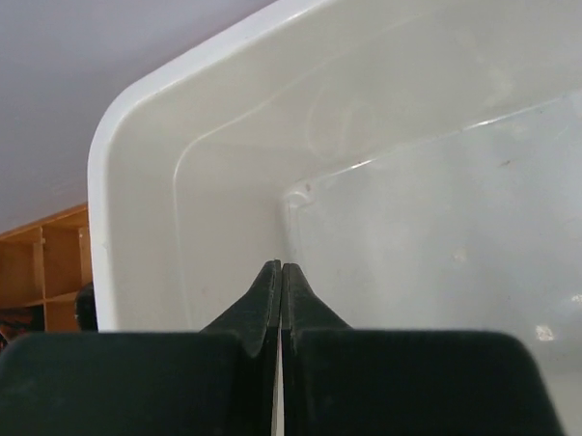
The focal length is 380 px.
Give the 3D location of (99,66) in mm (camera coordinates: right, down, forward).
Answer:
(-98, -78, 193)

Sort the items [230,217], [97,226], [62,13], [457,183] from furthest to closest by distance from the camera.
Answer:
[457,183]
[230,217]
[97,226]
[62,13]

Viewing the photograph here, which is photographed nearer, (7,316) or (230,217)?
(230,217)

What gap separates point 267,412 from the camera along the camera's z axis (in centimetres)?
6.5

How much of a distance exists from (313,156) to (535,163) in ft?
0.53

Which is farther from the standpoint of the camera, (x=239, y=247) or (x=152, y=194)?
(x=239, y=247)

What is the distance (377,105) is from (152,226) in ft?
0.51

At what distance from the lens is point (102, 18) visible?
164 millimetres

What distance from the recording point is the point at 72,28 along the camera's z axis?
166 millimetres

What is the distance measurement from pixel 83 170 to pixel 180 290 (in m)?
0.17

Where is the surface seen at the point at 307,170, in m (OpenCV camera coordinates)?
(0.014, -0.040, 0.323)

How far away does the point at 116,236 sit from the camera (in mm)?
189

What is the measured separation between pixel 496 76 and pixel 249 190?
185 mm

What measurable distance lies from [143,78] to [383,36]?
11.9 cm

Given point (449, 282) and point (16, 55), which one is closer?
point (16, 55)

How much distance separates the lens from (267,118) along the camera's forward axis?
23.1 centimetres

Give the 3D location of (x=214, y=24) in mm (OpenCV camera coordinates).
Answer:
(-36, -91, 179)

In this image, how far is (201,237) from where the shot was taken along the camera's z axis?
9.51 inches

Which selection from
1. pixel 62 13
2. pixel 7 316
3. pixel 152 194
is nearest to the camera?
pixel 62 13

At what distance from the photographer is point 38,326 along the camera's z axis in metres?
0.38

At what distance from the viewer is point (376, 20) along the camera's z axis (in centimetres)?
17.0

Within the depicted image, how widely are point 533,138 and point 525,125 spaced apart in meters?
0.01

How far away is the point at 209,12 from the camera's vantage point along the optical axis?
0.563ft
